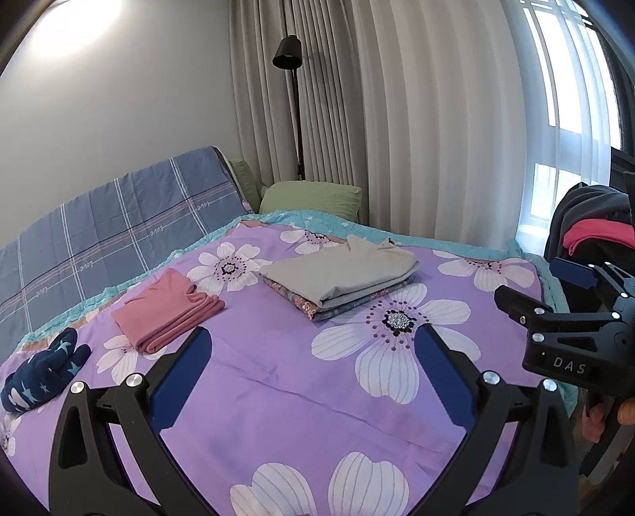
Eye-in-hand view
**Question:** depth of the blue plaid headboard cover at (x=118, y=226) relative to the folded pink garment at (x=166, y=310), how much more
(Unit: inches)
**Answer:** About 14.2 inches

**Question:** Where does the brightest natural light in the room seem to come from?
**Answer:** It comes from the window on the right, behind the sheer curtain.

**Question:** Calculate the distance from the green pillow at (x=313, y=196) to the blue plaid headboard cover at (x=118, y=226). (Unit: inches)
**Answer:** About 34.3 inches

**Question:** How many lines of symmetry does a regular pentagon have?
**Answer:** A regular pentagon has five lines of symmetry.

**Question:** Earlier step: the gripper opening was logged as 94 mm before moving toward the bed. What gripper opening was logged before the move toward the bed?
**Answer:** The logged gripper opening was 94 mm.

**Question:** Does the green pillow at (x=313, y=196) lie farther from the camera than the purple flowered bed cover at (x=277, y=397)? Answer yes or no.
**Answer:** Yes

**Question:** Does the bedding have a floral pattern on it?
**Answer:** Yes, it is printed with large white flowers.

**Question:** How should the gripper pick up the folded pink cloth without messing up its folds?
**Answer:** Grip it gently through all its layers and lift it slowly while keeping it level.

